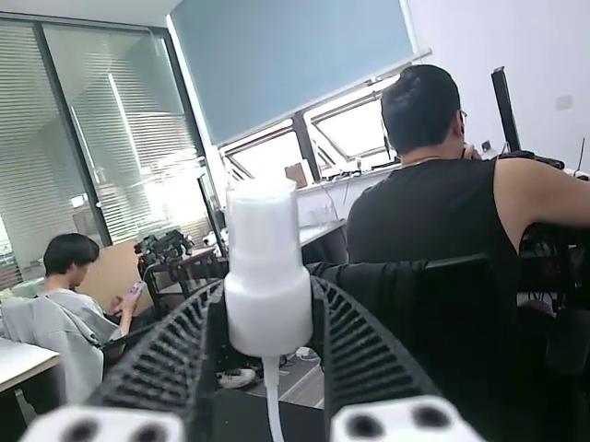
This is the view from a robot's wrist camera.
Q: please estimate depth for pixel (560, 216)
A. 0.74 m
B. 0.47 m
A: A
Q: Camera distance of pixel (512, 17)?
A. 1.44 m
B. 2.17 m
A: B
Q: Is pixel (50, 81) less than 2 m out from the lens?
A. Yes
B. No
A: B
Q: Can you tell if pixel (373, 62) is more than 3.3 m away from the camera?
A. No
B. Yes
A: A
